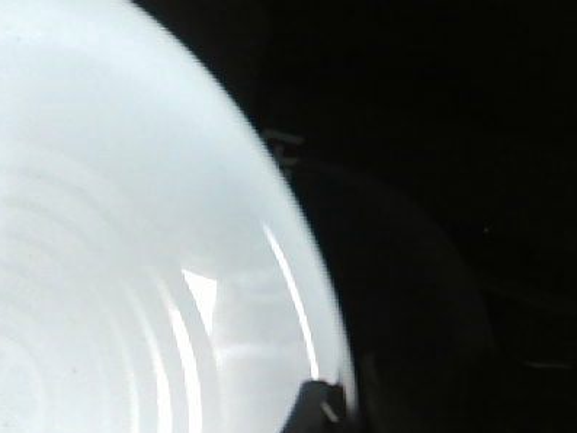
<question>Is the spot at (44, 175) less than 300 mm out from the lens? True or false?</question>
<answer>True</answer>
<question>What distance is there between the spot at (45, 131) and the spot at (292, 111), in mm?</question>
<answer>79</answer>
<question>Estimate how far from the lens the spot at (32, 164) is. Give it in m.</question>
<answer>0.14</answer>
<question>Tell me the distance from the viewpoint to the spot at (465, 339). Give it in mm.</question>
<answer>175</answer>
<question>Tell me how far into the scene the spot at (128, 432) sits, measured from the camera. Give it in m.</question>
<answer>0.14</answer>
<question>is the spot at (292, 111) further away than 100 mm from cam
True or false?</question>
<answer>True</answer>
